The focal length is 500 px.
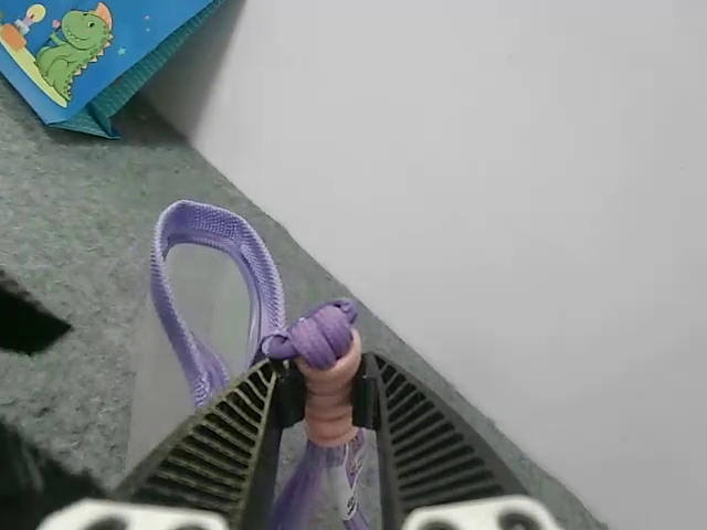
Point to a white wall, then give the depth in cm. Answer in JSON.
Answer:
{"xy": [497, 166], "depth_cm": 45.7}

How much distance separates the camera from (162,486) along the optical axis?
0.08 m

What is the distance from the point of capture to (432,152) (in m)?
0.48

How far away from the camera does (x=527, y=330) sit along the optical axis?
0.48 meters

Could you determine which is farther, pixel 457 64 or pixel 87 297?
pixel 457 64

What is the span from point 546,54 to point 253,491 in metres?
0.43

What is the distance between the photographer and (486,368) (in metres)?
0.52

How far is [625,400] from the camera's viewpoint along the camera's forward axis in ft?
1.50

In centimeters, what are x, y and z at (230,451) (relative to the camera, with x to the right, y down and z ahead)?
(-2.4, 3.3, 8.9)

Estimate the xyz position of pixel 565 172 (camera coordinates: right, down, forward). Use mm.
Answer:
(173, -80, 430)

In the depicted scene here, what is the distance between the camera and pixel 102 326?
0.39 metres

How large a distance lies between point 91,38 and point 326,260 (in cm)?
34.2

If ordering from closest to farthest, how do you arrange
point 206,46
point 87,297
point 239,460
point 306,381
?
point 239,460, point 306,381, point 87,297, point 206,46

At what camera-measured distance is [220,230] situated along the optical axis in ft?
0.68

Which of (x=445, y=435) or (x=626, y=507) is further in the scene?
(x=626, y=507)

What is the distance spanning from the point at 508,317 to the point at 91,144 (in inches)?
18.98

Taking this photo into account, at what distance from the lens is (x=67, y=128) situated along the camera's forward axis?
517 mm

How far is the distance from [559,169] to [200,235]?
1.100 feet
